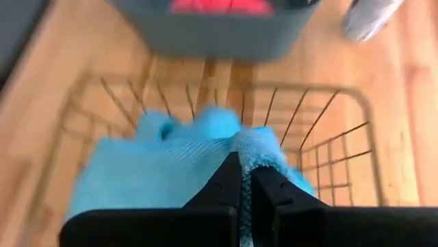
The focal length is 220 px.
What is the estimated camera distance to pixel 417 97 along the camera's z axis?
332 mm

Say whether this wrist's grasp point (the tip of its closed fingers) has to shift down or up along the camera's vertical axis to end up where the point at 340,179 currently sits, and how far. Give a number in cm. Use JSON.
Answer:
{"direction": "down", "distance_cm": 5.7}

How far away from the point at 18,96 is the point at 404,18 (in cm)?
67.3

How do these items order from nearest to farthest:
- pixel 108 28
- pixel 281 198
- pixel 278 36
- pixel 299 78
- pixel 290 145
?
pixel 281 198, pixel 278 36, pixel 290 145, pixel 299 78, pixel 108 28

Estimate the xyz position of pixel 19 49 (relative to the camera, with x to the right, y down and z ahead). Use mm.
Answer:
(-366, -132, 393)

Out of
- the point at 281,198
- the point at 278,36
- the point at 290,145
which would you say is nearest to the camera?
the point at 281,198

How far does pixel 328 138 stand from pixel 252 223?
272 millimetres

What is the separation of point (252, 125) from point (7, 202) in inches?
14.15

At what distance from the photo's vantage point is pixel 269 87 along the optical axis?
34.9 cm

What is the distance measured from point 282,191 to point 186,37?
0.919 ft

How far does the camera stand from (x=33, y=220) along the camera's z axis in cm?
29.6

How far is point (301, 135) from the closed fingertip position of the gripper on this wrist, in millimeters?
235

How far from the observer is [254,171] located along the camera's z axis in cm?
8.3

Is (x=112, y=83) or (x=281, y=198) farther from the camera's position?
(x=112, y=83)

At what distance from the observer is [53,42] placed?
15.88 inches

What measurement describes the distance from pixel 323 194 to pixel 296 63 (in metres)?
0.20

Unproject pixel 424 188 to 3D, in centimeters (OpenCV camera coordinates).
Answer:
(26.5, 8.6, 28.9)

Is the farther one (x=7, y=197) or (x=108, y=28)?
(x=108, y=28)

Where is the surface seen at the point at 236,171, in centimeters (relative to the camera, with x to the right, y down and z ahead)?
(0.5, 1.8, 8.2)

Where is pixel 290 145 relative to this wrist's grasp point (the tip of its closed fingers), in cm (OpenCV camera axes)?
(8.6, 1.4, 20.7)

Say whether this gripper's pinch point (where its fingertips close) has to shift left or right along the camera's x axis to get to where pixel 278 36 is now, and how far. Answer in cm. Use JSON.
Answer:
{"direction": "right", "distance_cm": 6.1}

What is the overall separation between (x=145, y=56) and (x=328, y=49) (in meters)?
0.31

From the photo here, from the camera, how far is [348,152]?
309 millimetres

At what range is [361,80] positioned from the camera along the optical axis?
34.6cm

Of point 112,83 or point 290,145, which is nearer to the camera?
point 290,145

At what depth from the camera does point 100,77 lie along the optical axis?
371mm

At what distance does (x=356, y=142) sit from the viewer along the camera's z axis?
31.4 centimetres
